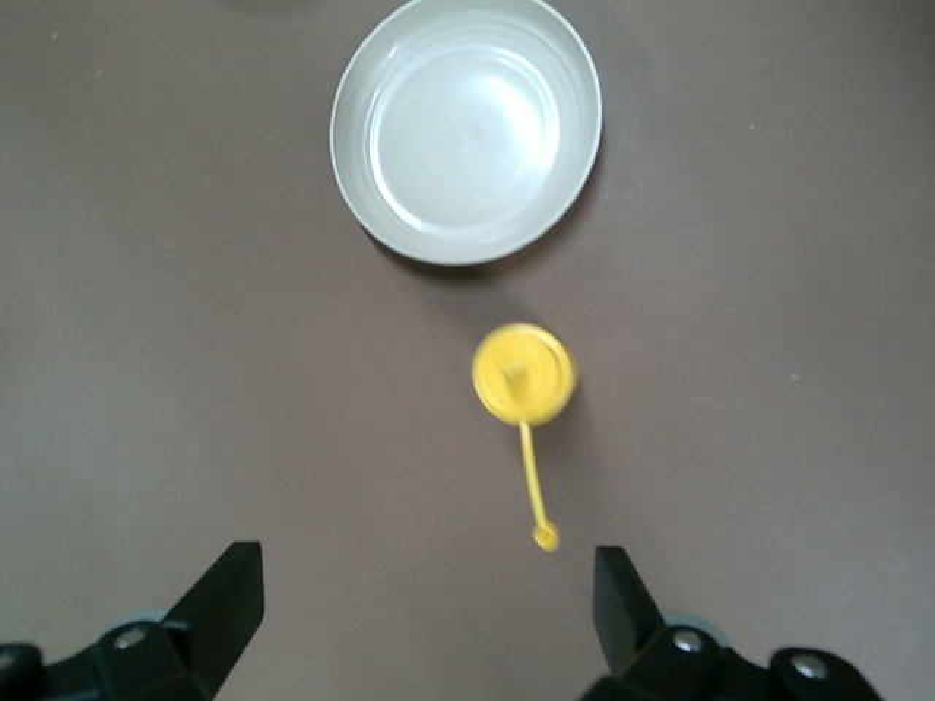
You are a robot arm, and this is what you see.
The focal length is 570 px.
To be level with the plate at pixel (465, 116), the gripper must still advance 28 centimeters.
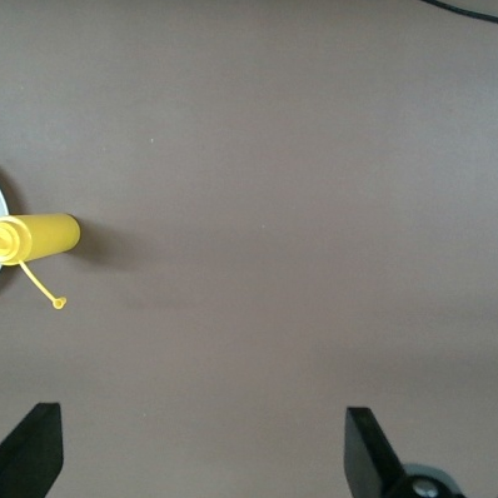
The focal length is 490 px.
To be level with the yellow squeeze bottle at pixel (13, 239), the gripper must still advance 29 centimeters.
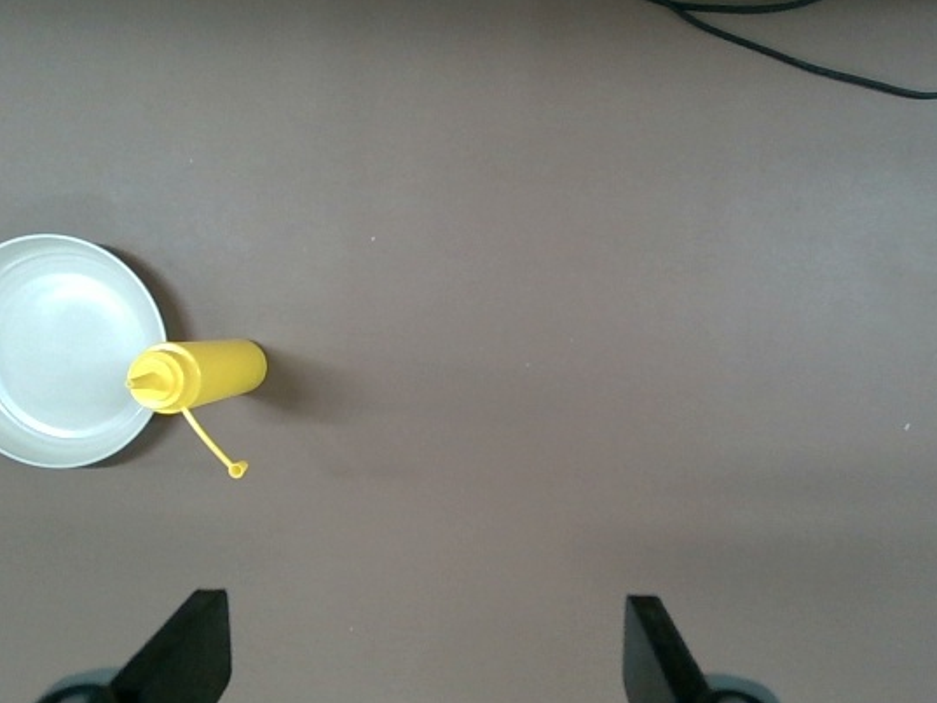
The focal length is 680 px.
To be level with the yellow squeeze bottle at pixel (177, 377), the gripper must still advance 28 centimeters.
